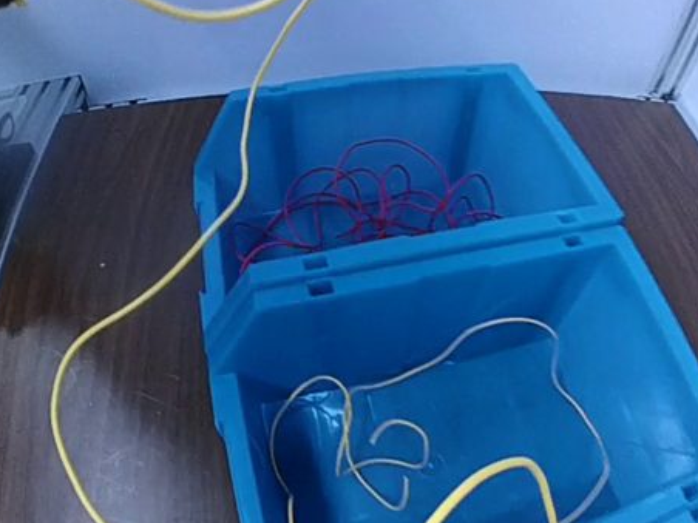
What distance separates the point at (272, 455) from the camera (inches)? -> 11.6 in
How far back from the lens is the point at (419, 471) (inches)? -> 11.6 in
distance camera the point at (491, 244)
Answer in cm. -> 25.5 cm
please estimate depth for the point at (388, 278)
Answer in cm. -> 24.5 cm
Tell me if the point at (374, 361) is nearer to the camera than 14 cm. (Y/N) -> N
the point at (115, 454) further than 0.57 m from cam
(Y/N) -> N
